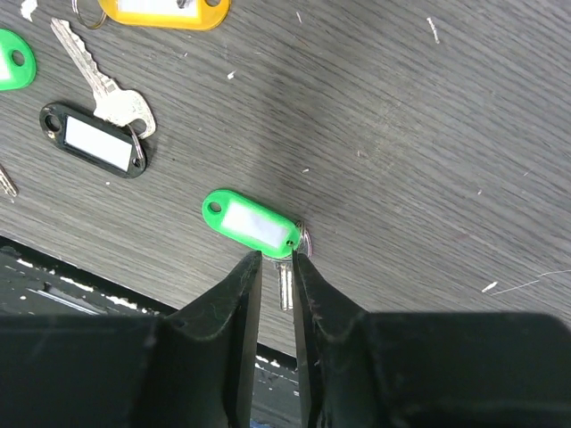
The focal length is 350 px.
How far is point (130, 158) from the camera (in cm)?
15.1
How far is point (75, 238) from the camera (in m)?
0.179
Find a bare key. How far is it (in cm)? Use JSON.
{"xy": [119, 107], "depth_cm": 14.4}
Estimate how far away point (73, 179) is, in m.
0.163
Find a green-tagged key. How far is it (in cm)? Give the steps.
Location: (16, 57)
Opposite edges: (18, 36), (18, 88)
Size in the image = 88 - 36 = 52 px
Actual size ≈ 2.0 cm
Depth = focal length × actual size / size in the image = 350 × 2.0 / 52 = 13.5 cm
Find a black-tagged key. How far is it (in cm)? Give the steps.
Location: (90, 138)
Opposite edges: (39, 117), (145, 163)
Size in the image = √((145 - 39)² + (163 - 117)²) = 116 px
Actual size ≈ 4.8 cm
Depth = focal length × actual size / size in the image = 350 × 4.8 / 116 = 14.5 cm
